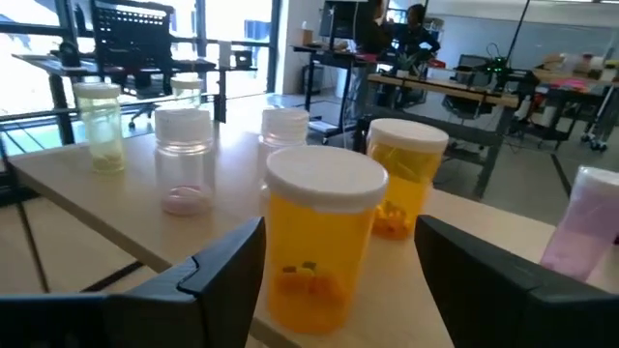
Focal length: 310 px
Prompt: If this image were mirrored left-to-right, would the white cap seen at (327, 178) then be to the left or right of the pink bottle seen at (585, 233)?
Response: Right.

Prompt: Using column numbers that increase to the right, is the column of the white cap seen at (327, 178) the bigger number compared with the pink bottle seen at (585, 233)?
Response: No.

